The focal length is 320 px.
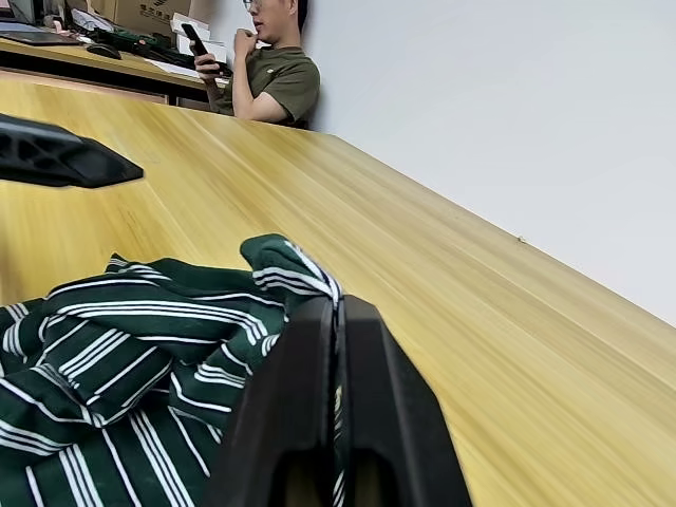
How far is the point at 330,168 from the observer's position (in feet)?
2.373

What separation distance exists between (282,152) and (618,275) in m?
0.697

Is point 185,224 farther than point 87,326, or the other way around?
point 185,224

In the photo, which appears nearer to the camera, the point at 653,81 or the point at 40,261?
the point at 40,261

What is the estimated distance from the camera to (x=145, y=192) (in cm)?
41.5

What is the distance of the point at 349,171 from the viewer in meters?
0.743

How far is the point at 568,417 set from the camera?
0.303 metres

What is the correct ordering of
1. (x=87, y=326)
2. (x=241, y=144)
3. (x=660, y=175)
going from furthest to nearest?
(x=241, y=144)
(x=660, y=175)
(x=87, y=326)

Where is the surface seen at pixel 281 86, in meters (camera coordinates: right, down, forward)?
(-0.179, -0.581, 0.999)

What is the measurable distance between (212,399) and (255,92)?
109.3 cm

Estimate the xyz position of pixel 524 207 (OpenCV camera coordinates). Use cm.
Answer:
(38.0, -13.4, 65.9)

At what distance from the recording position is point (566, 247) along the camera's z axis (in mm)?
619

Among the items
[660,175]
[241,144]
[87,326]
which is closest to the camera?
[87,326]

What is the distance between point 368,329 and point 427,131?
0.822 metres

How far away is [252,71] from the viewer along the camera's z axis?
1046 mm

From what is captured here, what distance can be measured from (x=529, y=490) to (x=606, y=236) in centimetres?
53.0

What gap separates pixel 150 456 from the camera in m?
0.176

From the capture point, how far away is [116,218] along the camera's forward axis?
0.354m

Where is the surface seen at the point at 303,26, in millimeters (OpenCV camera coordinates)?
(-113, -787, 1026)

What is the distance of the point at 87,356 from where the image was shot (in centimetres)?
17.2

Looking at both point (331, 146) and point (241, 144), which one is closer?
point (241, 144)

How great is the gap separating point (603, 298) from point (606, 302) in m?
0.015

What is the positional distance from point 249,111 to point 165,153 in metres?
0.579
